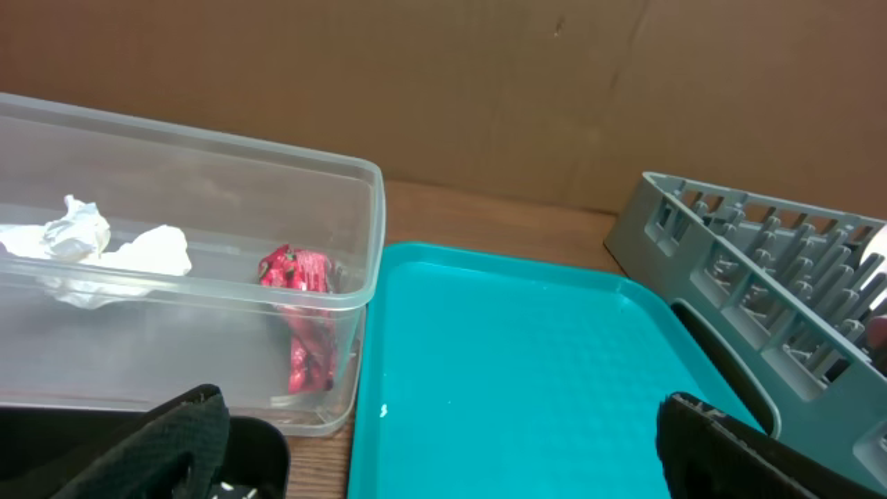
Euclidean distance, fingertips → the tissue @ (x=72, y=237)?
About 27.0 cm.
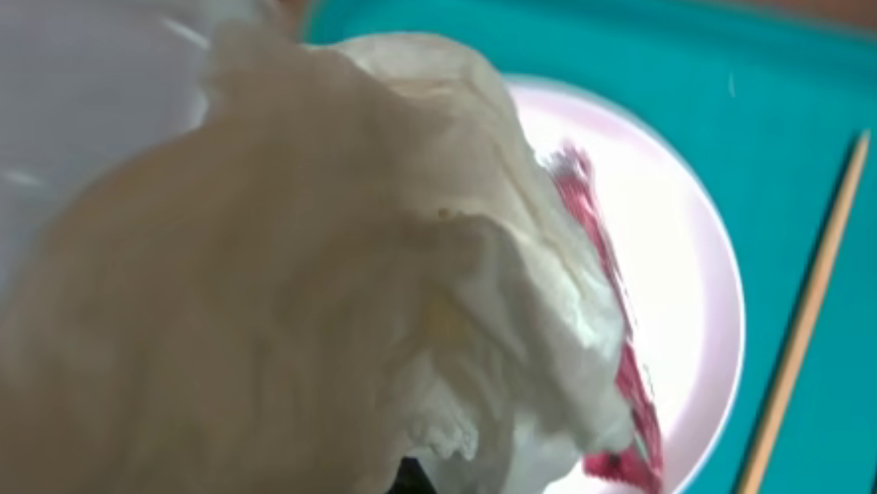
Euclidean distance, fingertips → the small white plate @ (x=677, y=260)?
About 20.6 cm.
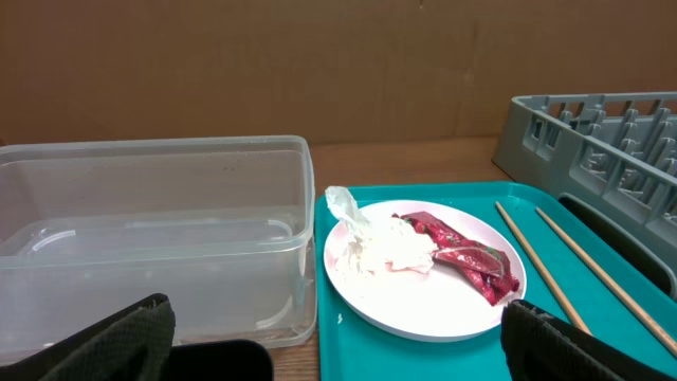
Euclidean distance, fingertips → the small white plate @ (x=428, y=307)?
About 22.5 cm.
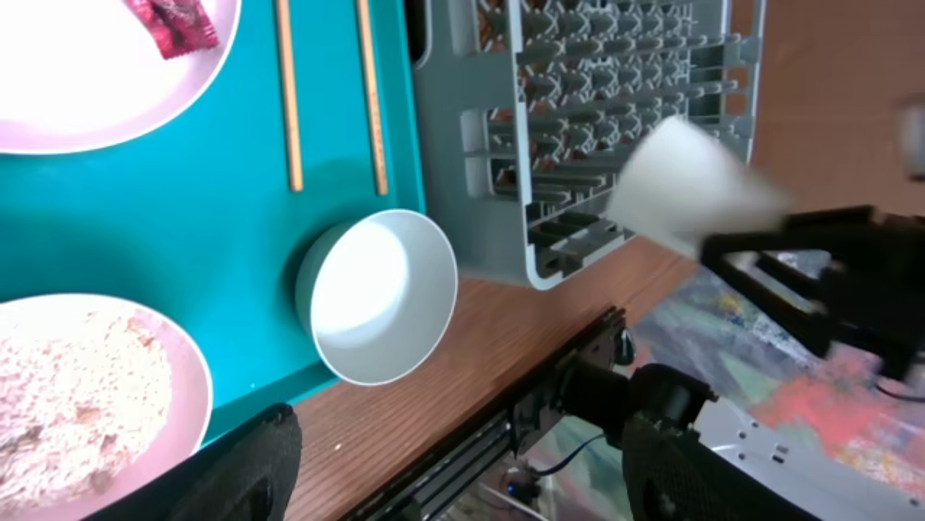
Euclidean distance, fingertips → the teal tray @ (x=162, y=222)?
About 23.6 cm.
